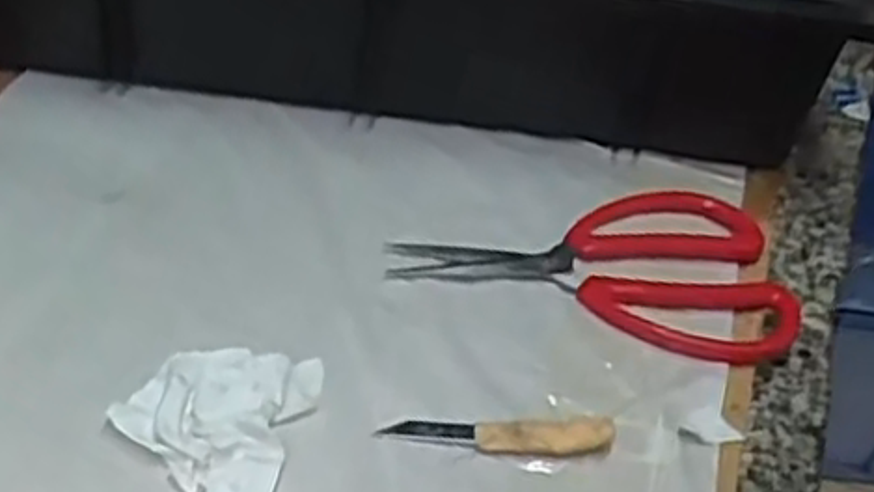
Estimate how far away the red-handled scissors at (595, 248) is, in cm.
48.0
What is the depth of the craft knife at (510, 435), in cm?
40.1
